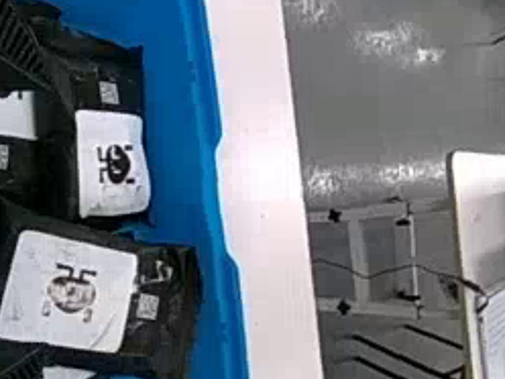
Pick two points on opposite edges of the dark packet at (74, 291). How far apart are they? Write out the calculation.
True size ≈ 7.5 cm
Opposite edges: (62, 365), (86, 229)
Size in pixels = √((86 − 62)² + (365 − 229)²) = 138 px
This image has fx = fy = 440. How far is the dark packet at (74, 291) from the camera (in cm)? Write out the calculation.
Distance from the camera = focal length × true size ÷ size in pixels = 440 × 7.5 ÷ 138 = 23.9 cm
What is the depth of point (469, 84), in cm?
308.1
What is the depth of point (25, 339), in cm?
22.3
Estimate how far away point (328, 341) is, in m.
1.793
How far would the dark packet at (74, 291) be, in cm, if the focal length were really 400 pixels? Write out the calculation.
Distance from the camera = focal length × true size ÷ size in pixels = 400 × 7.5 ÷ 138 = 21.7 cm
